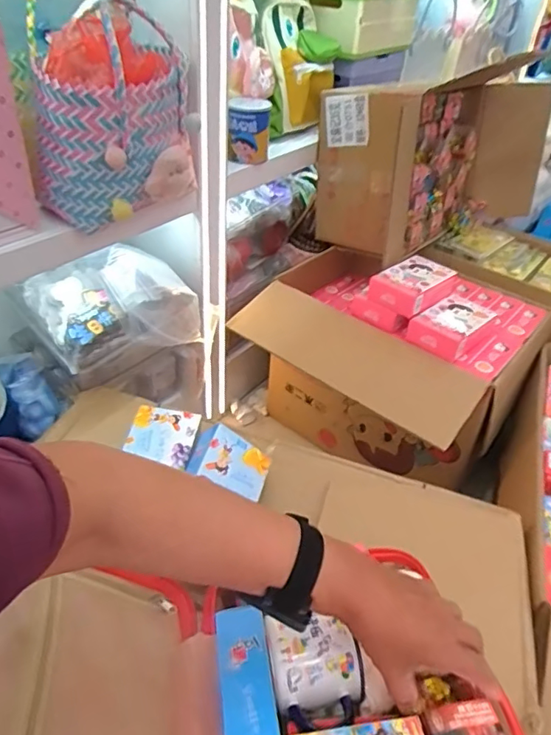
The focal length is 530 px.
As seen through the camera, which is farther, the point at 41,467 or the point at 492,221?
the point at 492,221

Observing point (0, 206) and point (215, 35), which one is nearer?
point (0, 206)

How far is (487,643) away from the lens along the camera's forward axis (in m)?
0.62

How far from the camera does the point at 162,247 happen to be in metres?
0.90

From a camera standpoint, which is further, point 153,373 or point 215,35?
point 153,373

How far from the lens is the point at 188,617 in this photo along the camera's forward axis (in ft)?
1.87

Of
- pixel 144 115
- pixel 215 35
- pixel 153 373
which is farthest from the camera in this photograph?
pixel 153 373

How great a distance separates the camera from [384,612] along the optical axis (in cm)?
44.0

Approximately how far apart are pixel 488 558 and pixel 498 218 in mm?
953

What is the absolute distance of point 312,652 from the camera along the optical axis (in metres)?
0.50

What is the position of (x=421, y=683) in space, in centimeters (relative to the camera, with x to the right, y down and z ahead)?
(13.3, 28.6, 51.0)

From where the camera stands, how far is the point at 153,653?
1.758 ft

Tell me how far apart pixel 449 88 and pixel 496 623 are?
0.90m

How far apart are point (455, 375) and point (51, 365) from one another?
0.70 meters

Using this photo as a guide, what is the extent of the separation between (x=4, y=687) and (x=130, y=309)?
0.55m

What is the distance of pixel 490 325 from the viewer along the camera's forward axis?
97.6 centimetres

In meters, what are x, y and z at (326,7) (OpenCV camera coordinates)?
(0.109, -0.771, 1.065)

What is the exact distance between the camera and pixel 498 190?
4.289ft

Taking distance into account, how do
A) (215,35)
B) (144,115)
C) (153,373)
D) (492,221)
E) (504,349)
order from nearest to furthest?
(144,115), (215,35), (504,349), (153,373), (492,221)

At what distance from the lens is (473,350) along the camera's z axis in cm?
92.6

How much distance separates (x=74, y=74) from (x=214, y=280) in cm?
46.7

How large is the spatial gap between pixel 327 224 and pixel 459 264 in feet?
1.08

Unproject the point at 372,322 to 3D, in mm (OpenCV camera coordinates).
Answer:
(174, -84, 953)
